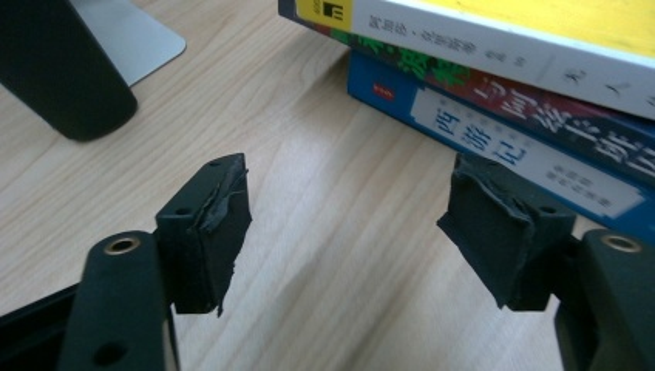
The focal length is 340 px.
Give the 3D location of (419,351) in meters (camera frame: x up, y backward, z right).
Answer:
(-0.055, -0.111, 0.030)

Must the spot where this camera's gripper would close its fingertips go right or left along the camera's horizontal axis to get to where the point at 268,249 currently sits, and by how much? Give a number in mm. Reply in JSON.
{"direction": "left", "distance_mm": 33}

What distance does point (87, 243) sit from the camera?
0.14 m

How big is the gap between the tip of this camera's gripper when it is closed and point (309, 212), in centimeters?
3.3

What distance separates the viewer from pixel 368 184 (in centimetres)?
14.3

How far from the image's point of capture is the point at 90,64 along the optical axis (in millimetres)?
142

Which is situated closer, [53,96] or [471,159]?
[471,159]

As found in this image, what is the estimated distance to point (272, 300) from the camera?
12.1cm

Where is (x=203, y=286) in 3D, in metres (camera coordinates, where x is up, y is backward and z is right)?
(-0.022, -0.073, -0.027)

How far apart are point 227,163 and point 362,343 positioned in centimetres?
7.4

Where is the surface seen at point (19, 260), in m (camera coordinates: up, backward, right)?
(-0.030, -0.133, -0.124)

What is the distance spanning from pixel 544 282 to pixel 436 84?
7.9 centimetres

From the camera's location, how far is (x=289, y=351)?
0.11 meters

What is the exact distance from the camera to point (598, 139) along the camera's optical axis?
10.2 centimetres

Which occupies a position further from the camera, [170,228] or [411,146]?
[411,146]

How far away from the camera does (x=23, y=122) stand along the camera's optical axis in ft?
0.56

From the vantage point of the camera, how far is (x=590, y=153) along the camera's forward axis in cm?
10.6

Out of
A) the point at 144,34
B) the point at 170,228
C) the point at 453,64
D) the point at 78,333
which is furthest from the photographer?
the point at 144,34

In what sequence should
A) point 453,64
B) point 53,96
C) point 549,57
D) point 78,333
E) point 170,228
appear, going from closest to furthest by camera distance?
point 78,333 → point 170,228 → point 549,57 → point 453,64 → point 53,96

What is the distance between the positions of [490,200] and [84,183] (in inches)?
6.52

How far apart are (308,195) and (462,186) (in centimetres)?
6.7

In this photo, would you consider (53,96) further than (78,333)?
Yes

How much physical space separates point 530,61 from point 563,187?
0.06 meters

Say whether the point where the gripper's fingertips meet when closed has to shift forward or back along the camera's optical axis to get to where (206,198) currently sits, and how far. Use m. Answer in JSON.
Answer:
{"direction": "back", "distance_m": 0.035}

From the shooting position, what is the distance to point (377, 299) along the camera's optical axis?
4.71 inches

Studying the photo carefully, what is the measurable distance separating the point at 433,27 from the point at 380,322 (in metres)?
0.10

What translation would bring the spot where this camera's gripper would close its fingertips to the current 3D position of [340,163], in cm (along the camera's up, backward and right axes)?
(1.2, -3.8, -0.4)
